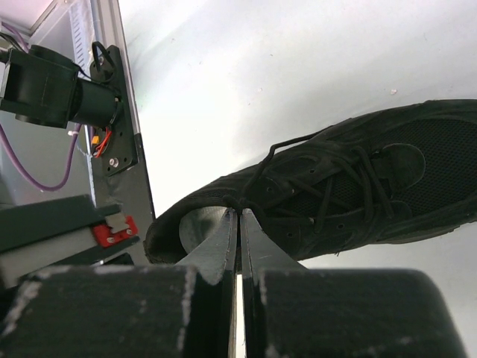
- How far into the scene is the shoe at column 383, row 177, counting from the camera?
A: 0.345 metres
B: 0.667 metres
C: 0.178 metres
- C
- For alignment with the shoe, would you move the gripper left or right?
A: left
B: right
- B
